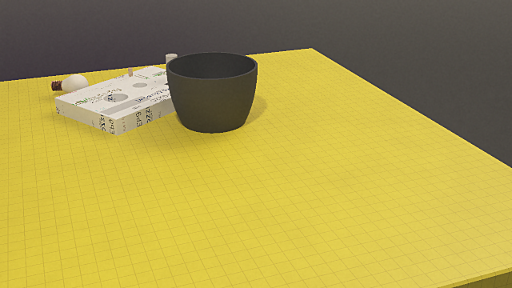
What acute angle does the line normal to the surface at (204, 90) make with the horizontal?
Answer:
approx. 4 deg
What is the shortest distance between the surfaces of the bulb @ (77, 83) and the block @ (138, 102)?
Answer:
approx. 1.2 cm
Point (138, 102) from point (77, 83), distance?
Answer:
approx. 10.9 cm
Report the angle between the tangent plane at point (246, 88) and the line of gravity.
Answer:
approx. 5 deg
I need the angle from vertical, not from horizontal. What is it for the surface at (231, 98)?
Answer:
approx. 8 deg
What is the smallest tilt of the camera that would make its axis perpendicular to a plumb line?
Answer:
approx. 25 deg
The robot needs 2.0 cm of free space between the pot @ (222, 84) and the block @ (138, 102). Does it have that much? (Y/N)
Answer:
N
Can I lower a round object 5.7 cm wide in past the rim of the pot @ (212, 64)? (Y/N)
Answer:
Y
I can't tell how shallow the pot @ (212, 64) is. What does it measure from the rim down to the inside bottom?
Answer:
approx. 6.4 cm
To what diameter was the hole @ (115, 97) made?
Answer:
approx. 2.9 cm
